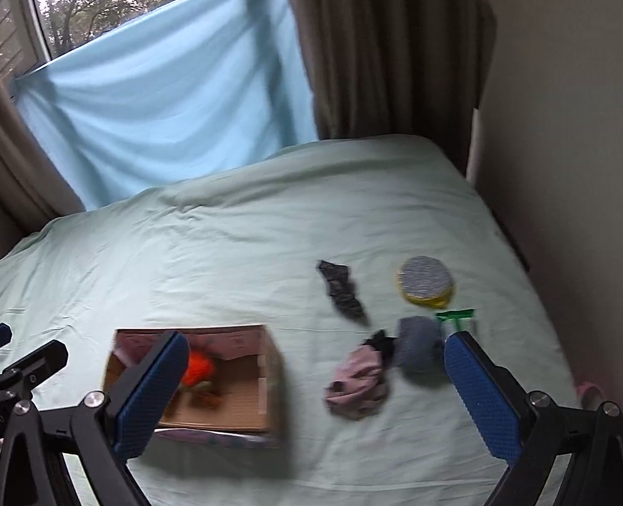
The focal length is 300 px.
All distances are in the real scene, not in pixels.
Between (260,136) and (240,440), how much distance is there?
39.73 inches

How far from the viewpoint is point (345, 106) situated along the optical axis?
2.632ft

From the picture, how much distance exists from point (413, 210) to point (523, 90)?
1.462 feet

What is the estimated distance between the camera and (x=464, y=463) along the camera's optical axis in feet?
1.054

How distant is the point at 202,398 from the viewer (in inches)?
18.31

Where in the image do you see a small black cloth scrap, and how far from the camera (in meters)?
(381,345), 0.461 meters

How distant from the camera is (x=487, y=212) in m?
0.616

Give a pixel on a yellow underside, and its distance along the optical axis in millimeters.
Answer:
[435, 302], 506 millimeters

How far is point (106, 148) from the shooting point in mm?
989

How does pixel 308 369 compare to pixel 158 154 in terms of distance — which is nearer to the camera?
pixel 308 369

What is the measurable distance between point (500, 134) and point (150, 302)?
103.9 cm

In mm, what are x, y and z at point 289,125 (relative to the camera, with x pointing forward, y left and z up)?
(1062, 84, 474)

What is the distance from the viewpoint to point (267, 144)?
3.627ft

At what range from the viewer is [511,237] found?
77.1cm

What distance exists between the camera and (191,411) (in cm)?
45.5

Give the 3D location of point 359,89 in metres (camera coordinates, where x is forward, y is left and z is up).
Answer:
(0.775, -0.139, 0.468)

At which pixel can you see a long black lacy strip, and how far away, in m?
[340,289], 0.534 m

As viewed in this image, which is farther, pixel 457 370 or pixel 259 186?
pixel 259 186

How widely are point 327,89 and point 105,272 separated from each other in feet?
2.697
